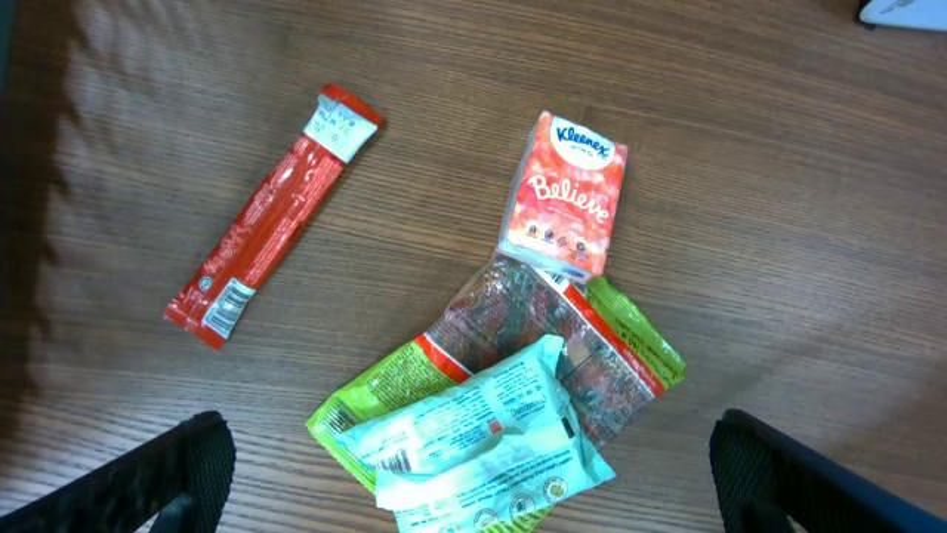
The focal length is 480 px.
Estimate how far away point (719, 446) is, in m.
0.09
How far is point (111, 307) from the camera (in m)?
0.25
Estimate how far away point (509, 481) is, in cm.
22.8
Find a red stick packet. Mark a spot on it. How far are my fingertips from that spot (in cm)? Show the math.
Where the fingertips would meet: pixel (470, 438), depth ≈ 9.5 cm
Red stick packet: pixel (204, 308), depth ≈ 25.1 cm
Forward = object depth - fingertip depth = 25.1 - 9.5 = 15.6 cm
Right of the fingertips ≈ -14.1 cm
Down from the fingertips ≈ -1.2 cm
Distance = √(forward² + right² + down²) = √(15.6² + (-14.1)² + (-1.2)²) = 21.1 cm
